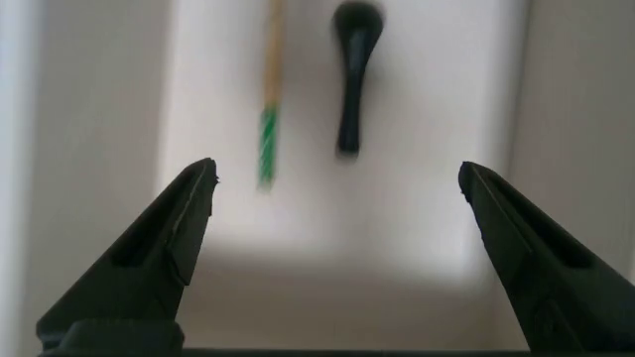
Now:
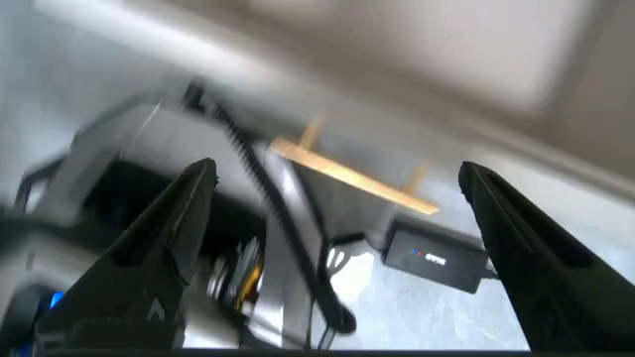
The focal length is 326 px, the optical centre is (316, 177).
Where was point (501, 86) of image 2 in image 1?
[440, 269]
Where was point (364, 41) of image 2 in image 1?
[280, 260]
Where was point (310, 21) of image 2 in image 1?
[218, 254]
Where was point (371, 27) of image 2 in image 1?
[282, 244]
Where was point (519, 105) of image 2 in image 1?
[466, 285]
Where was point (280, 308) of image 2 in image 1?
out of view
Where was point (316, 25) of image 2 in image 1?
[225, 256]
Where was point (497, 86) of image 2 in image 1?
[435, 270]
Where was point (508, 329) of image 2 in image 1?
out of view
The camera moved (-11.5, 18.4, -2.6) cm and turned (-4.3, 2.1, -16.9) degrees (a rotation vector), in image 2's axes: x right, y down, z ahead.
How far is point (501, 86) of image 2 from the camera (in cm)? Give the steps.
Same point in image 1: (440, 269)
Lens distortion: small
Without the rotation = (440, 269) rotated by (4.3, -2.1, 16.9) degrees = (397, 272)
Disparity in y = 272 - 86 = 186 px
Pixels from centre = 272 - 177 = 95 px
Depth = (focal length * move down - pixels from centre * move ahead) / disparity = (326 * 18.4 - 95 * (-2.6)) / 186 = (5998.4 - (-247)) / 186 = 6245.4 / 186 = 33.6 cm
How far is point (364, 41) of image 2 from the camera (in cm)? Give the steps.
Same point in image 1: (280, 260)
Lens distortion: small
Without the rotation = (280, 260) rotated by (4.3, -2.1, 16.9) degrees = (250, 220)
Disparity in y = 220 - 41 = 179 px
Pixels from centre = 220 - 177 = 43 px
Depth = (focal length * move down - pixels from centre * move ahead) / disparity = (326 * 18.4 - 43 * (-2.6)) / 179 = (5998.4 - (-111.8)) / 179 = 6110.2 / 179 = 34.1 cm
